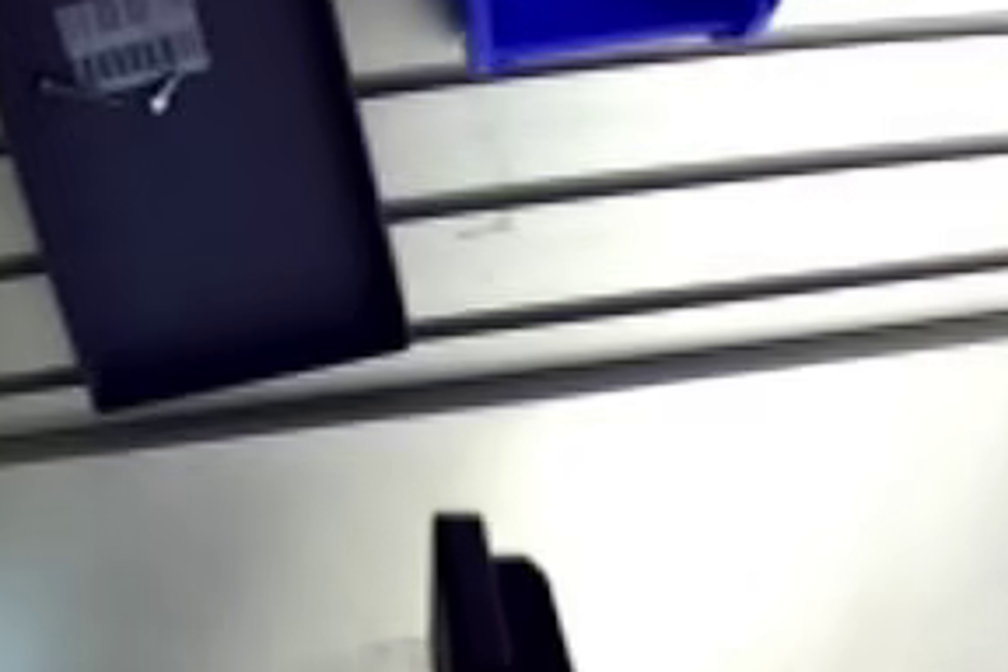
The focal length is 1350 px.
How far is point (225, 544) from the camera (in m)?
0.56
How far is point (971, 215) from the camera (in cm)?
50.3
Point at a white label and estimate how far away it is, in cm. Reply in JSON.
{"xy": [127, 29], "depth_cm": 47.6}
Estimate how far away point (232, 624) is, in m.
0.58
